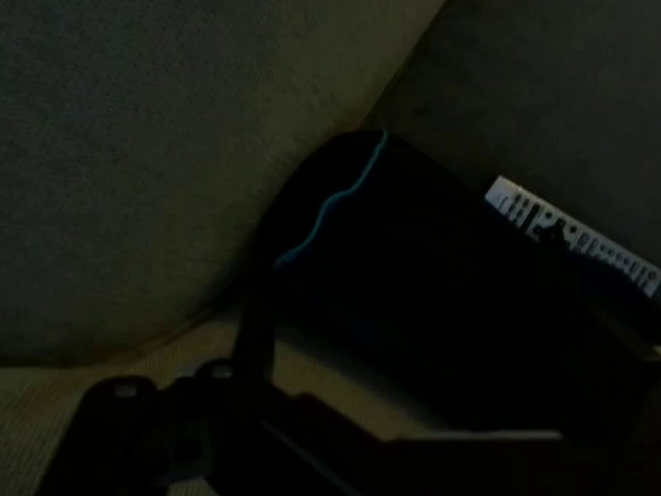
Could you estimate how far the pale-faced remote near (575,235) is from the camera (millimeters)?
~504 millimeters

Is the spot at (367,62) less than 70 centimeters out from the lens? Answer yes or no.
yes

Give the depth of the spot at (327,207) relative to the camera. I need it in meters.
~0.374 meters

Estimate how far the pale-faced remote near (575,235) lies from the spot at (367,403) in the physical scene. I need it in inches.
~10.2 inches

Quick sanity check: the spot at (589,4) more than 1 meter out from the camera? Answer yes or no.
no

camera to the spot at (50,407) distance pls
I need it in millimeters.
~261 millimeters

